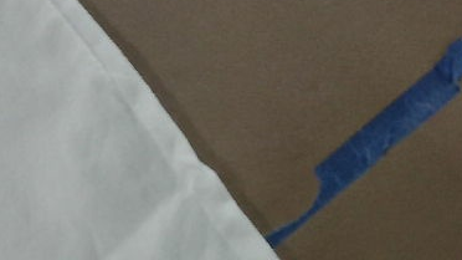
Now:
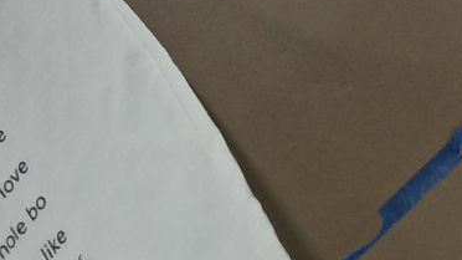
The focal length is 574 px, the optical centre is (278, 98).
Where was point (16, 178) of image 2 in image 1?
out of view
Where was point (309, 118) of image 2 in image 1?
[220, 19]
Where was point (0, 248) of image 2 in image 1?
out of view
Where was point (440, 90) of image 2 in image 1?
out of view
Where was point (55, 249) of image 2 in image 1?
out of view
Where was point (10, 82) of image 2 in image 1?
out of view
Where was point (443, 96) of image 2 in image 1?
out of view
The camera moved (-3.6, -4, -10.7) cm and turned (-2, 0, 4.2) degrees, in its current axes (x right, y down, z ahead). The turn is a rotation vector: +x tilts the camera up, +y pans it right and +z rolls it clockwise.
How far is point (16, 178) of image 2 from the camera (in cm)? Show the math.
Same point in image 1: out of view, so can't triangulate
Depth by eye ≈ 28.4 cm
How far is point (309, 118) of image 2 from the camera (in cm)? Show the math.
Same point in image 1: (220, 19)
Lens distortion: small
Corrected for the turn = (220, 19) rotated by (2, 0, -4.2) degrees = (213, 3)
Parallax in y = 3 − 118 = -115 px
Pixels from centre = 3 − 98 = -95 px
Depth = (focal length × move down − pixels from centre × move ahead) / parallax = (574 × (-4) − (-95) × (-10.7)) / (-115) = (-2296 − 1016.5) / (-115) = -3312.5 / (-115) = 28.8 cm
